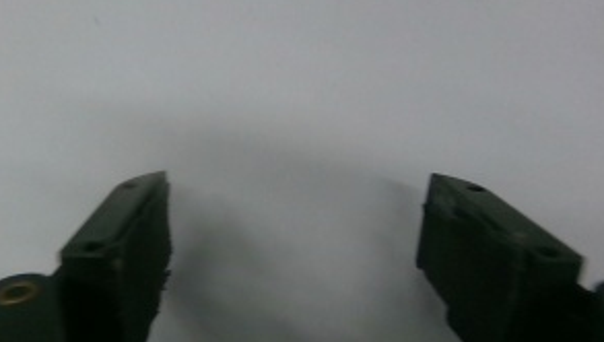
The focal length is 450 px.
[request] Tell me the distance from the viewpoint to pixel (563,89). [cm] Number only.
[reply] 14.5
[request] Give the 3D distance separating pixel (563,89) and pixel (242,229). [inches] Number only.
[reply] 4.2
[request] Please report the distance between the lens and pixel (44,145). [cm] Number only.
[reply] 12.0
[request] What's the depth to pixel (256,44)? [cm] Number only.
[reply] 14.4
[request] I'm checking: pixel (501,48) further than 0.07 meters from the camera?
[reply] yes
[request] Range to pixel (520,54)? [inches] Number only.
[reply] 5.9
